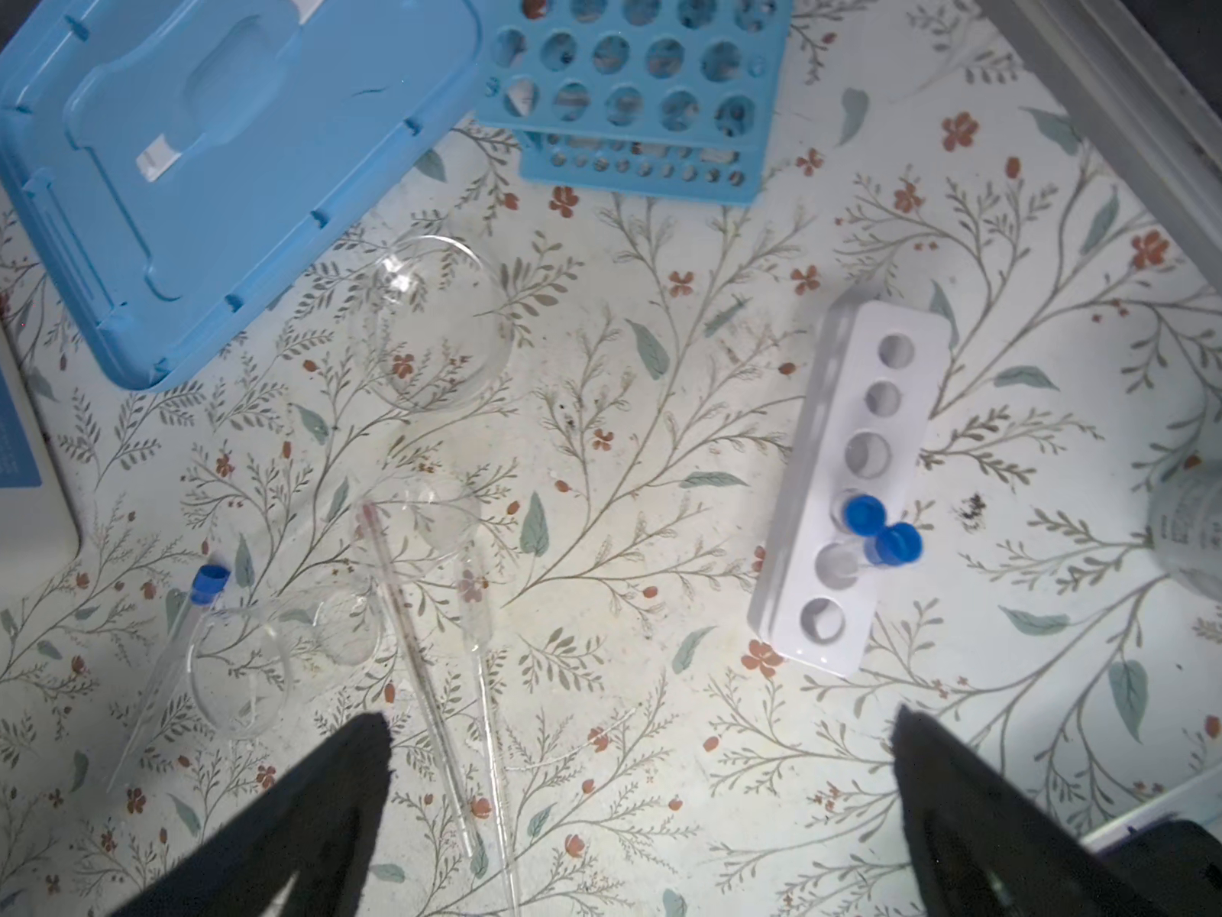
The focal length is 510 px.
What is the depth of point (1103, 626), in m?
0.231
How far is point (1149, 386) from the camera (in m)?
0.228
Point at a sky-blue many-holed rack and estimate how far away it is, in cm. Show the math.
Position in the image: (630, 90)
Endpoints: (491, 74), (773, 103)
Apparent size = √((773 - 491)² + (103 - 74)²) = 283 px
Physical size ≈ 12.4 cm
Depth = focal length × physical size / apparent size = 510 × 12.4 / 283 = 22.3 cm
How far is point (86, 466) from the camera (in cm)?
34.7
